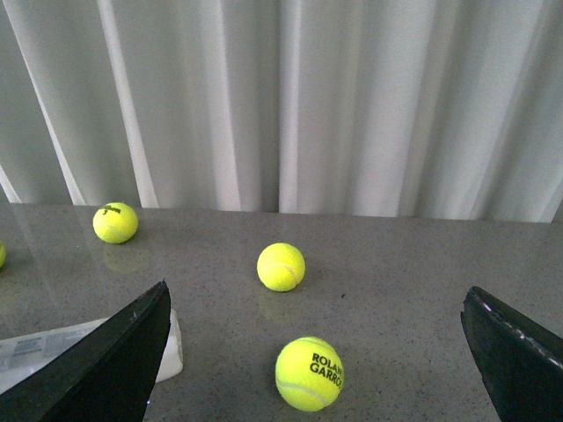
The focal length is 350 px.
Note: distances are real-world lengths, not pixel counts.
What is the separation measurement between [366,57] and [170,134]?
37.1 cm

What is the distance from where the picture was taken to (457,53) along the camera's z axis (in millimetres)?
568

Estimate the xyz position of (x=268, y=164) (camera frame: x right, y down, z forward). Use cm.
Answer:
(-2.5, -9.8, 68.3)

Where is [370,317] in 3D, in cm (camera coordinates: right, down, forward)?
(11.8, 13.7, 46.5)

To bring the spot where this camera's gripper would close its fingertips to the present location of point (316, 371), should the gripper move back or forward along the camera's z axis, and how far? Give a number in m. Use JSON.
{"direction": "forward", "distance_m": 0.222}

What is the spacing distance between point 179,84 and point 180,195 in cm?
22.2

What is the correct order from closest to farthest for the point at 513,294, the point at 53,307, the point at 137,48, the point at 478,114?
the point at 53,307
the point at 513,294
the point at 137,48
the point at 478,114

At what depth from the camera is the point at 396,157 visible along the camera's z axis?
631 millimetres

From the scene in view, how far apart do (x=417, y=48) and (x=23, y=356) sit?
0.626 meters

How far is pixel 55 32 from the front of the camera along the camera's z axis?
0.559 metres

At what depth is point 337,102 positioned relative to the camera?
1.983 feet

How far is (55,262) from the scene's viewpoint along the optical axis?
22.14 inches

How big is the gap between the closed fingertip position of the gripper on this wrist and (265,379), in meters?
0.323

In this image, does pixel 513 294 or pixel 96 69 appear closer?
pixel 513 294

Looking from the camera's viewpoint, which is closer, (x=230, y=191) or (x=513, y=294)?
(x=513, y=294)

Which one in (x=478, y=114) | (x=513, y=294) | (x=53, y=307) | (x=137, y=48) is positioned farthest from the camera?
(x=478, y=114)

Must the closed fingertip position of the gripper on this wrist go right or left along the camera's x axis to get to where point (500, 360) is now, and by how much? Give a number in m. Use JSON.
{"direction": "right", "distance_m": 0.045}

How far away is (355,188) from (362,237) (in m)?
0.110

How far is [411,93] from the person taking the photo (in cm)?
56.7

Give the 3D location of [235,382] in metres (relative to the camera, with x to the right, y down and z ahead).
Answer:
(-0.050, 0.182, 0.377)

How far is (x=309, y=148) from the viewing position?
630mm

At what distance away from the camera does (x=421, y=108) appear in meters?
0.605

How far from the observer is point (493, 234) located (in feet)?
2.151

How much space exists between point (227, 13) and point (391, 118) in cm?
30.9

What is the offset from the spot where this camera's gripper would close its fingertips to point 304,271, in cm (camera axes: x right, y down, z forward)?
(2.5, 5.8, 40.1)

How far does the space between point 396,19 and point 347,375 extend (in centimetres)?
50.2
